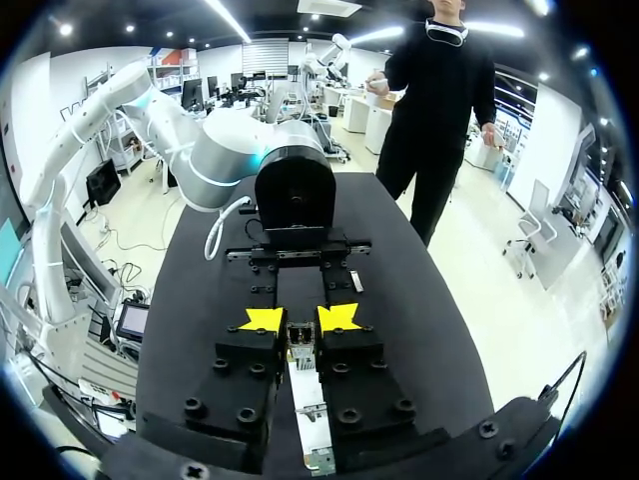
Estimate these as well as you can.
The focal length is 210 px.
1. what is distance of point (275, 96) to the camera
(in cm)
213.4 cm
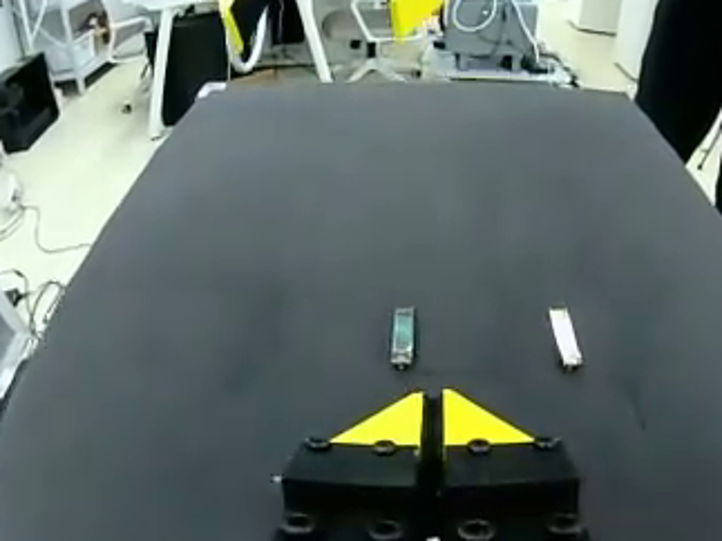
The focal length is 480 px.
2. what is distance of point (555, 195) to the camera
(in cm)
44.4 cm
